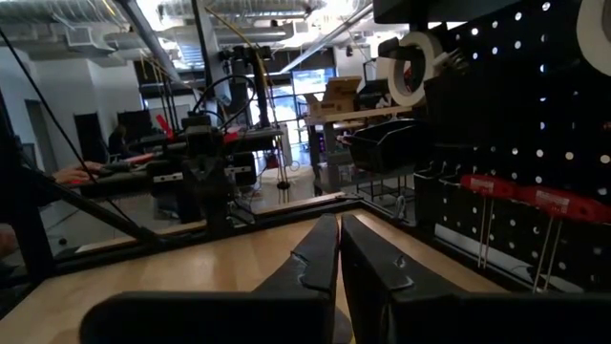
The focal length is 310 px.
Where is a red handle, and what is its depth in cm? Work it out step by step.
Location: (491, 186)
Edge pixels: (461, 182), (516, 189)
Size in the image = √((516 - 461)² + (189 - 182)²) = 55 px
Physical size ≈ 6.9 cm
Distance from the camera = focal length · physical size / size in the image = 310 · 6.9 / 55 = 38.9 cm
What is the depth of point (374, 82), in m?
2.53
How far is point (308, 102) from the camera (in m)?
2.45
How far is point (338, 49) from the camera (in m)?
5.81
